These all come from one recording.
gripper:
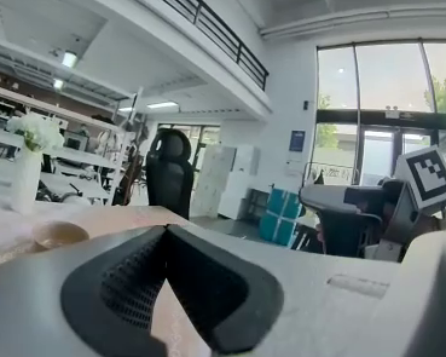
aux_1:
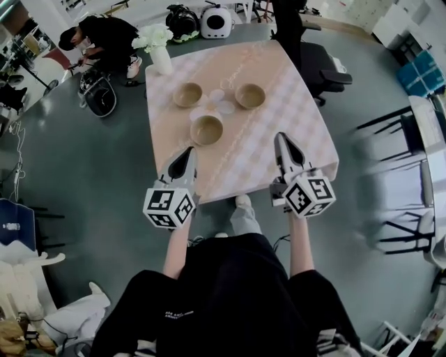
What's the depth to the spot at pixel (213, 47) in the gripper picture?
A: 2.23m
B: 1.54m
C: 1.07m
A
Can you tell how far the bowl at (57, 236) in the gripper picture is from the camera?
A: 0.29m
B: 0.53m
A
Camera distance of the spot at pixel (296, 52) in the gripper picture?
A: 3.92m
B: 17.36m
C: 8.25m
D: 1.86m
A
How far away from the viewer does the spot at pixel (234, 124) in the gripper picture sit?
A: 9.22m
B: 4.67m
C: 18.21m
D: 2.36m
B
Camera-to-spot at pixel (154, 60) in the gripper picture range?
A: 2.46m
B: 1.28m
A
